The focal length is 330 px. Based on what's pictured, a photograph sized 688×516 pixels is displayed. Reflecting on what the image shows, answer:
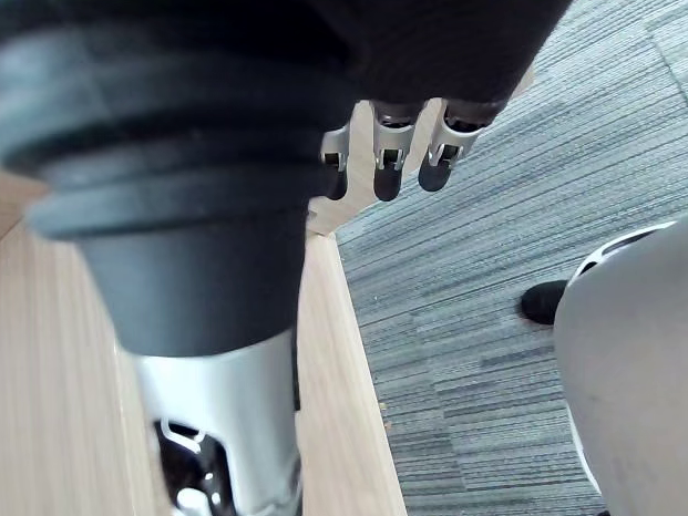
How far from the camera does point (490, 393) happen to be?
552 millimetres

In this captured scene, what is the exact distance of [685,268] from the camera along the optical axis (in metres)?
0.129

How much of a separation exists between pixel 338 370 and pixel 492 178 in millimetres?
441

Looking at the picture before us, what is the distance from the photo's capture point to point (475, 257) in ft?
1.934

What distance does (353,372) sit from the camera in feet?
2.026

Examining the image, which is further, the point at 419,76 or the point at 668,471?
the point at 668,471

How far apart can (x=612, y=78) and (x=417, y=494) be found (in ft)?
2.504

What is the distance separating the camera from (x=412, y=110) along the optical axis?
11.9cm

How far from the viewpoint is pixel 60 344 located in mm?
335

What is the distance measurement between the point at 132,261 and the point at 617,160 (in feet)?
2.164

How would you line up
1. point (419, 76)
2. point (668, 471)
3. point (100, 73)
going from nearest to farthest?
point (100, 73) < point (419, 76) < point (668, 471)

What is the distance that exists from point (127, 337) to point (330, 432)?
61.6 centimetres

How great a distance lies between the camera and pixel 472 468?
21.61 inches

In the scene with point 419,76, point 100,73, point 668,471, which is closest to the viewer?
point 100,73

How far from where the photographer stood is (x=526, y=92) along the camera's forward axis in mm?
588

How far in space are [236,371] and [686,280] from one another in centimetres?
16.4

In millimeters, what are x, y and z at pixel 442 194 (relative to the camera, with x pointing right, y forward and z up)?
(184, 633, 118)

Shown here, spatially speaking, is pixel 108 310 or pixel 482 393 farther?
pixel 482 393

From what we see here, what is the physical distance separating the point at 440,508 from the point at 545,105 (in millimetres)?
709

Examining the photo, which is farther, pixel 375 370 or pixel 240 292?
pixel 375 370

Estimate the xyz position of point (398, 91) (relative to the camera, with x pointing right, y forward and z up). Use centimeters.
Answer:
(1.3, 8.2, 4.0)

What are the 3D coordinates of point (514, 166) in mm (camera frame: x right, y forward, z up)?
(290, 581, 155)

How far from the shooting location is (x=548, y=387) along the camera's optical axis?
1.689ft
